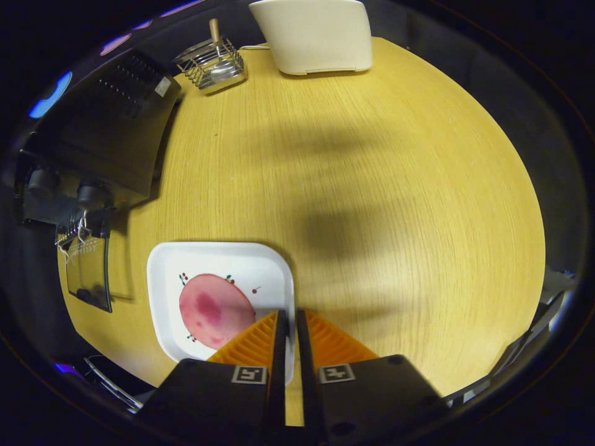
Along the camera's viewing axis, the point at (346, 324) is 14.3 cm out.
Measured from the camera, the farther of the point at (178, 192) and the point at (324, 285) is the point at (178, 192).
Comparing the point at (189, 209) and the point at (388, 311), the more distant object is the point at (189, 209).
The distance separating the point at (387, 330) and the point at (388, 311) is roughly 2.0 cm.
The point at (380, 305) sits 14.1 cm from the camera.
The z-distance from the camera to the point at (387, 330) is 13.5 cm.
